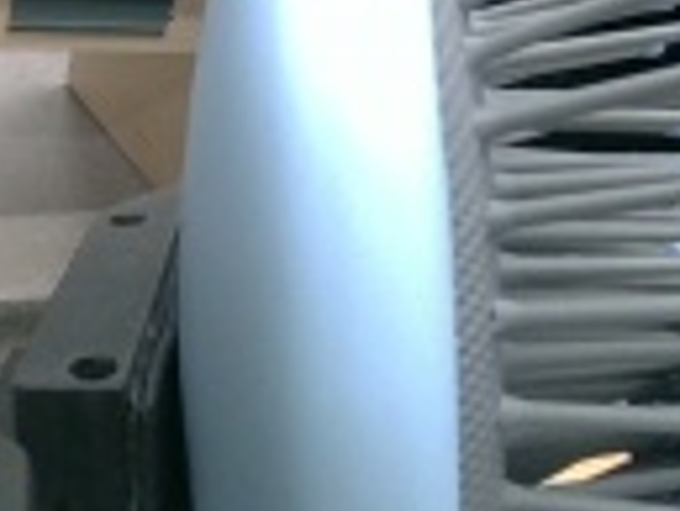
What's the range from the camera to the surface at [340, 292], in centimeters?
7.1 cm
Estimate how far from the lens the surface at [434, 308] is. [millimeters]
71 mm
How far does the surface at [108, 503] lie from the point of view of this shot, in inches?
3.1 in
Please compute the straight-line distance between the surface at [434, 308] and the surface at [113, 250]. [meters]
0.037 m
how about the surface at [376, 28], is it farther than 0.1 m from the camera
no
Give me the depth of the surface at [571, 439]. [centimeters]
8.5 cm
